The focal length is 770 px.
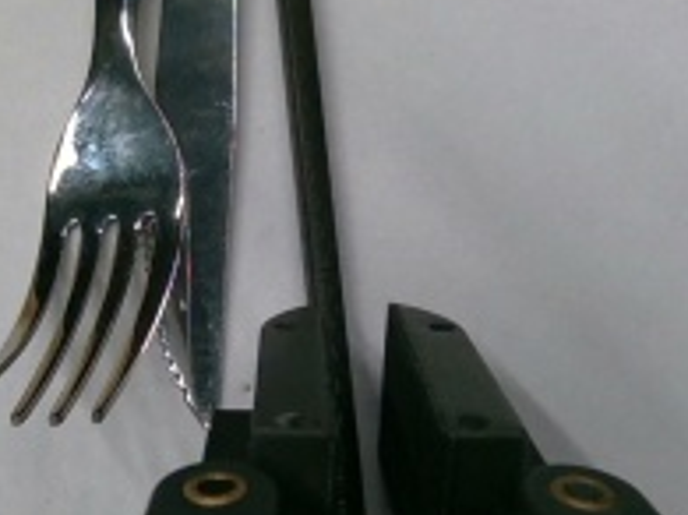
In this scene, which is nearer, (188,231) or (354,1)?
(188,231)

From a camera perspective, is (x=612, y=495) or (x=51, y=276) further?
(x=51, y=276)

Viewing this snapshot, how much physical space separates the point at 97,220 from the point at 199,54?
0.036 meters

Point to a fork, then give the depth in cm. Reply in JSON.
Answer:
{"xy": [100, 220], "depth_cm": 12.2}

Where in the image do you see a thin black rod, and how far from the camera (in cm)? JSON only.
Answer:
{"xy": [301, 114], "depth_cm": 13.1}

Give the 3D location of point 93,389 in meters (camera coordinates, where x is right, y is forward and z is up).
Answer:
(-0.038, 0.111, -0.020)

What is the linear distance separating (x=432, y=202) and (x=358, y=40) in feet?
0.114

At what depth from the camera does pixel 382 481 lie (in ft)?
0.300

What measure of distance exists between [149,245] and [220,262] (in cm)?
1.2

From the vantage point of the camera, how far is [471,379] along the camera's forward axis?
8.0 centimetres

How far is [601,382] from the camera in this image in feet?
0.367

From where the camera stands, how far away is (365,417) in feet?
0.309

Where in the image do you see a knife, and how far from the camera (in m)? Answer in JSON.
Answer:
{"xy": [195, 82], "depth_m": 0.134}

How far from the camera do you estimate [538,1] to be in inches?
5.58

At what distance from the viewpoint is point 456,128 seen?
130 mm

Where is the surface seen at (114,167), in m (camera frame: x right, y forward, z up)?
(-0.038, 0.126, 0.015)

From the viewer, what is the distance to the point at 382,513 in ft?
0.294

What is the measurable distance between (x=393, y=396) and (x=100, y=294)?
0.172 ft

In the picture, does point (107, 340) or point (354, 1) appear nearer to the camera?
point (107, 340)

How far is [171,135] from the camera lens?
5.07 inches
